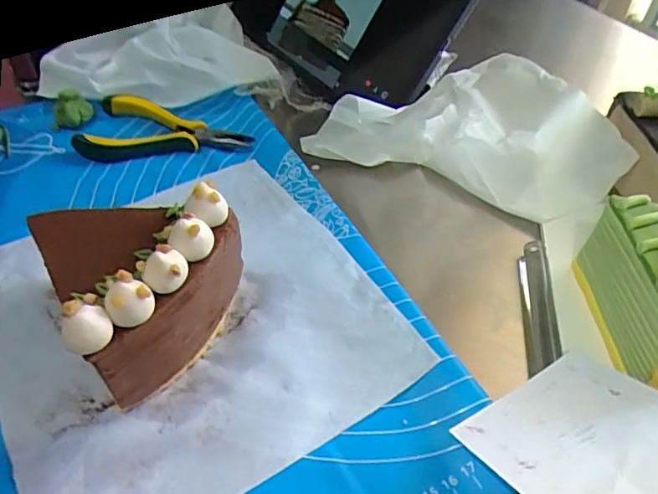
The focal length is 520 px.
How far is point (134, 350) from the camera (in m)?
0.214
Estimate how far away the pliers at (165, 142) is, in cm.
38.1
